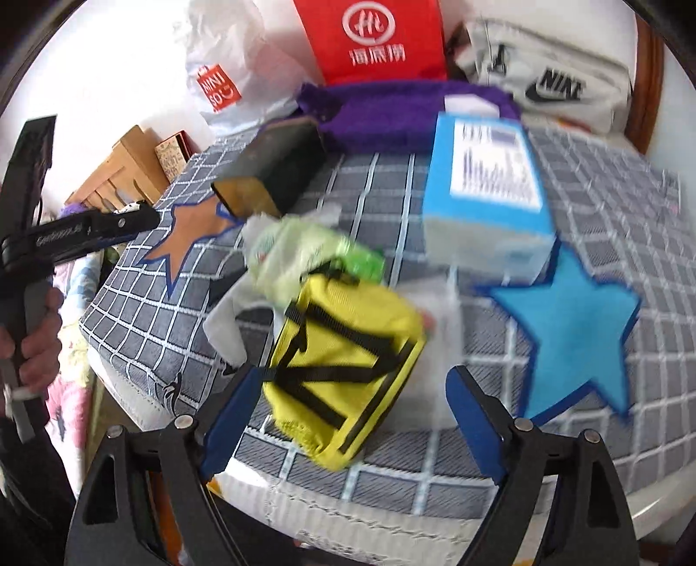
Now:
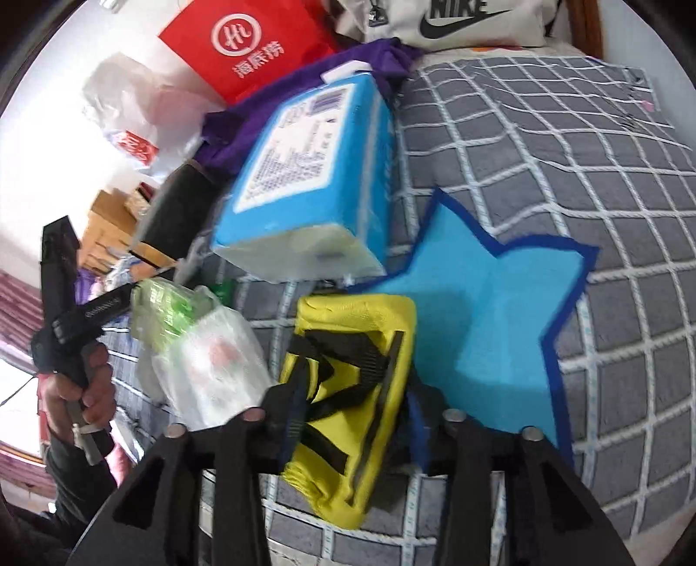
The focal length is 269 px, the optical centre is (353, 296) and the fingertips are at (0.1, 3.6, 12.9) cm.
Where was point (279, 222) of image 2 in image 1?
[506, 221]
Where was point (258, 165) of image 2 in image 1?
[458, 161]
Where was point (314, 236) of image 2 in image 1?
[524, 240]
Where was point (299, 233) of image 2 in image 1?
[517, 235]
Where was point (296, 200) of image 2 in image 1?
[519, 209]
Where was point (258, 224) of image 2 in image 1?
[484, 213]
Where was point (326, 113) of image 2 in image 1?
[511, 149]
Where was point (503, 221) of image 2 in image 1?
[596, 267]
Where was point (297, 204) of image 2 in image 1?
[521, 213]
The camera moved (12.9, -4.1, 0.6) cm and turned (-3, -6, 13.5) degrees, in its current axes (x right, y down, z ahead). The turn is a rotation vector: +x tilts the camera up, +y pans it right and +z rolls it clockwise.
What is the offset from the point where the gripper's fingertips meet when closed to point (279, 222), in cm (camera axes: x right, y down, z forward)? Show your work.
Match in image 1: (506, 221)
Lens distortion: too large to triangulate
Depth ≈ 12.0 cm
Right of the camera ≈ -3.5 cm
Down from the camera ≈ -3.5 cm
From the fingertips = (right, down, depth) − fingertips = (-3.5, -3.5, 12.0) − (0.1, 3.6, 12.9) = (-3.6, -7.1, -0.9) cm
Between the fingers? no
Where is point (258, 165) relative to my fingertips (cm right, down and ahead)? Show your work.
Match in image 1: (458, 161)
Lens distortion: too large to triangulate
Depth ≈ 15.1 cm
Right of the camera ≈ -6.2 cm
Down from the camera ≈ -8.5 cm
From the fingertips = (right, down, depth) − fingertips = (-6.2, -8.5, 15.1) − (0.1, 3.6, 12.9) = (-6.3, -12.1, 2.2) cm
Between the fingers? no
